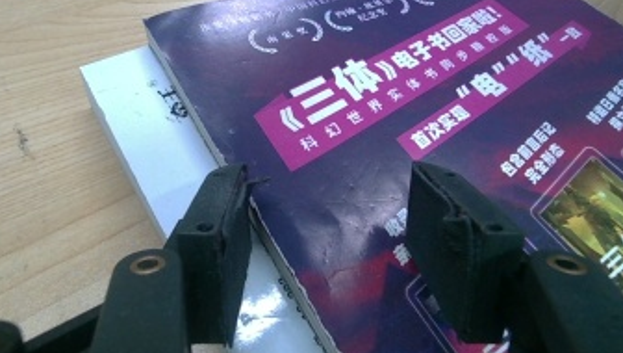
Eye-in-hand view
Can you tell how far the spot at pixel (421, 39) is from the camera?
Roughly 15.2 cm

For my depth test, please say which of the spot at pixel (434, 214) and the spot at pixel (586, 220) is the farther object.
The spot at pixel (586, 220)

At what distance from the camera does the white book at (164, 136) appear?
Roughly 10.5 cm

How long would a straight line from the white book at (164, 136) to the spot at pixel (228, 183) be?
Roughly 3.2 cm

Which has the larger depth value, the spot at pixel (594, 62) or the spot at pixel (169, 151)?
The spot at pixel (594, 62)

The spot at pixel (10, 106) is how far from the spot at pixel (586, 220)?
Roughly 19.2 cm

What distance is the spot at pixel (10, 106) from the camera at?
Roughly 14.5 cm

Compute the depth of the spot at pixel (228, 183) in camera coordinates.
Roughly 8.6 cm

